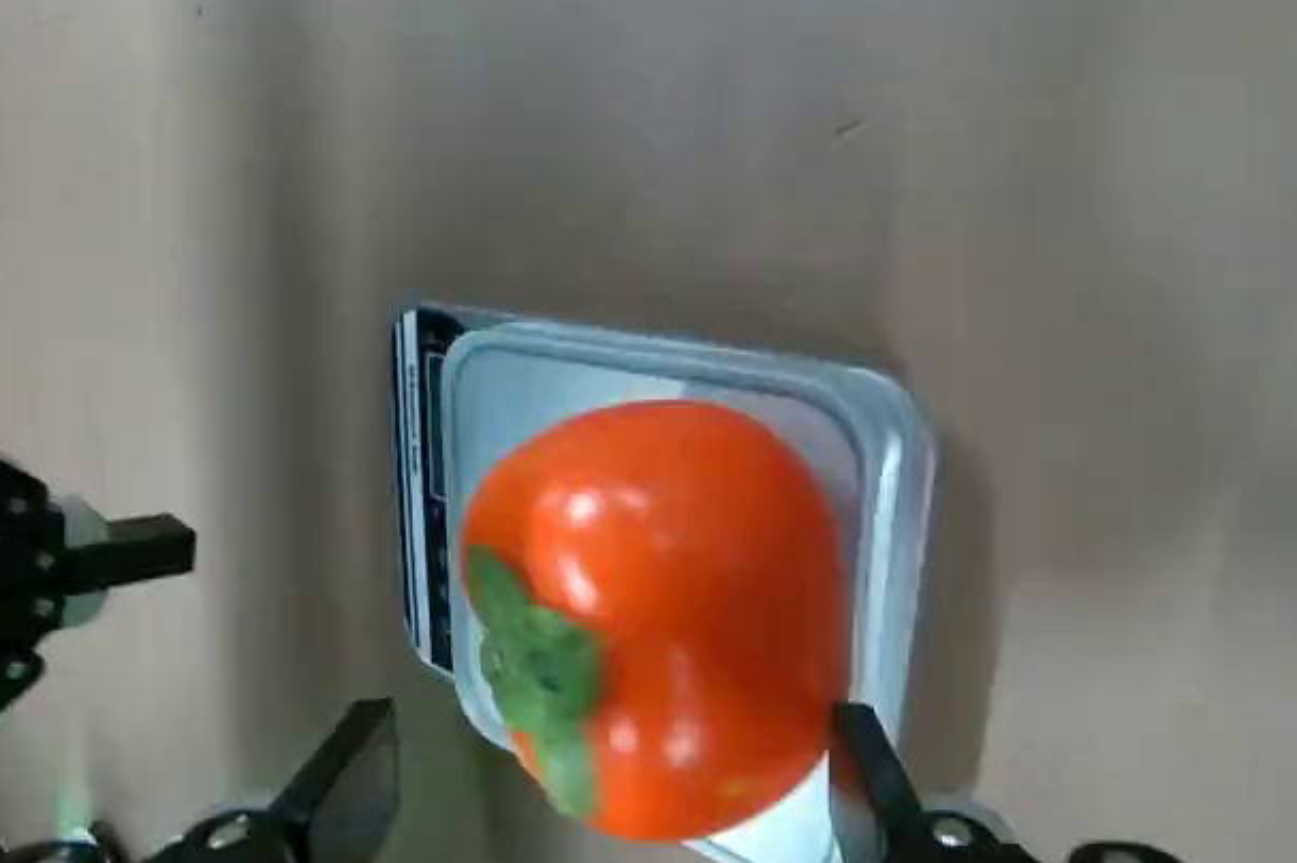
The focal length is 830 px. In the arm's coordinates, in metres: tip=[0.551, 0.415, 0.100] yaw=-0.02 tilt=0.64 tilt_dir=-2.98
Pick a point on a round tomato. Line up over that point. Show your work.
Round tomato: pixel (661, 597)
Going straight down, the gripper lands at: (617, 718)
Gap right in the image: about 0.006 m
Gap up in the image: about 0.023 m
Image right, in the arm's axes = (cos(yaw), sin(yaw)) = (cos(-0.02), sin(-0.02)) = (1.000, -0.020)
Image up, in the arm's axes = (-sin(yaw), cos(yaw)) = (0.020, 1.000)
Move = gap right * image right + gap up * image up = 0.006 * (1.000, -0.020) + 0.023 * (0.020, 1.000) = (0.006, 0.023) m
New position = tip + move = (0.551, 0.415) + (0.006, 0.023) = (0.557, 0.438) m
Distance to move = sqrt(0.006^2 + 0.023^2) = 0.024 m
Lined up before the move (within 0.02 m)? 0.024 >= 0.02, so no
